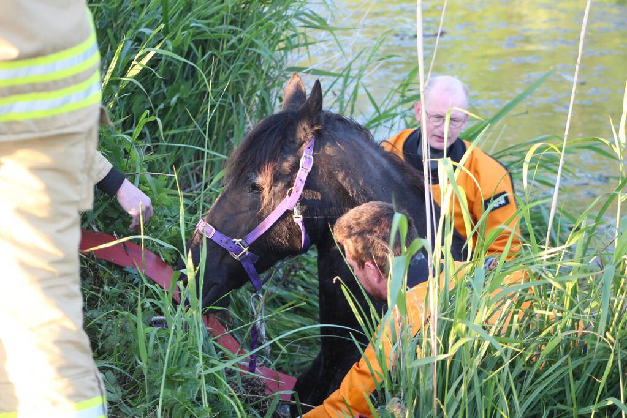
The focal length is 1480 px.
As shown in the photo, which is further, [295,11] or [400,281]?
[295,11]

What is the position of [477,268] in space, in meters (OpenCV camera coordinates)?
(0.42, 0.15, 3.85)

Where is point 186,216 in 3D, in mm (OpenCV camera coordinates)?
(-612, 35, 7152)

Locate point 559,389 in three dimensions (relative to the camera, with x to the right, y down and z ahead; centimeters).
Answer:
(69, 51, 417)

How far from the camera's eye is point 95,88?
3266 millimetres

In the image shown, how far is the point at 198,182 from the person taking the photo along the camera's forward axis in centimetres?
884

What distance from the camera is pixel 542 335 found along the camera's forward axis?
410 cm

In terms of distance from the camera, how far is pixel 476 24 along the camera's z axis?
22.2 metres

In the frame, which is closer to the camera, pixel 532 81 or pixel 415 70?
pixel 415 70

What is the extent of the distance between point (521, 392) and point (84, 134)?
61.7 inches

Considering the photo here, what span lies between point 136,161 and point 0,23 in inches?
121

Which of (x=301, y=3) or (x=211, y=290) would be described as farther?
(x=301, y=3)

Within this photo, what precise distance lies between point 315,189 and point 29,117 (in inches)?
113

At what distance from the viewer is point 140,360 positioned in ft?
15.6

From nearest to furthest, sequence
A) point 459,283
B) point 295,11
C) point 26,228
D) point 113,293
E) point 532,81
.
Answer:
point 26,228 → point 459,283 → point 113,293 → point 295,11 → point 532,81

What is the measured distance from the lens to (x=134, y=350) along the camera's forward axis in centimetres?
494

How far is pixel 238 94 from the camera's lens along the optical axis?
9.25 metres

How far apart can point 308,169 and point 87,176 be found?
2534 millimetres

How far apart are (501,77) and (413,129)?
950cm

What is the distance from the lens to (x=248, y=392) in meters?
5.93

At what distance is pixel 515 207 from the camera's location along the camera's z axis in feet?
26.5

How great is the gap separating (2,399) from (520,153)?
758 cm

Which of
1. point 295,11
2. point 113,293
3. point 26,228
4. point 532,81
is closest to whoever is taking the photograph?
point 26,228
